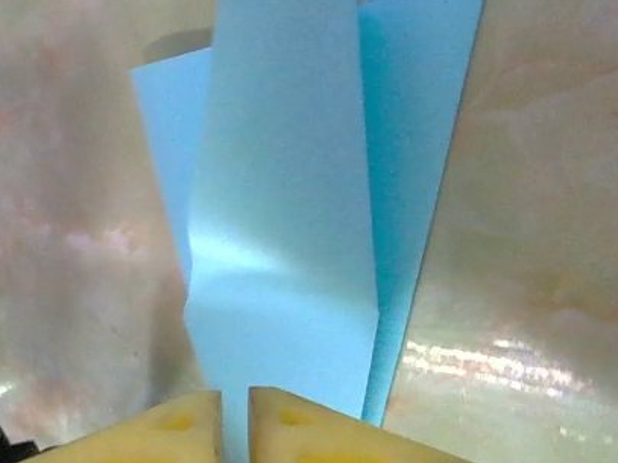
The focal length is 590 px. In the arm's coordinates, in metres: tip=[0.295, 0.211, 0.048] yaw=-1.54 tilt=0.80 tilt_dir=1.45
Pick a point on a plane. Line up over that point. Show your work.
Plane: at (289, 231)
Where the gripper would land: (350, 336)
Gap right in the picture ≈ -0.010 m
Gap up in the picture ≈ 0.021 m
Picture right, in the arm's axes = (cos(yaw), sin(yaw)) = (cos(-1.54), sin(-1.54)) = (0.031, -1.000)
Picture up, in the arm's axes = (-sin(yaw), cos(yaw)) = (1.000, 0.031)
Move = gap right × picture right + gap up × picture up = -0.010 × (0.031, -1.000) + 0.021 × (1.000, 0.031) = (0.021, 0.011) m
New position = tip + move = (0.295, 0.211) + (0.021, 0.011) = (0.316, 0.222) m
Length of the move = √(0.021² + 0.011²) = 0.024 m
Lined up before moving (within 0.02 m)? 0.024 ≥ 0.02, so no
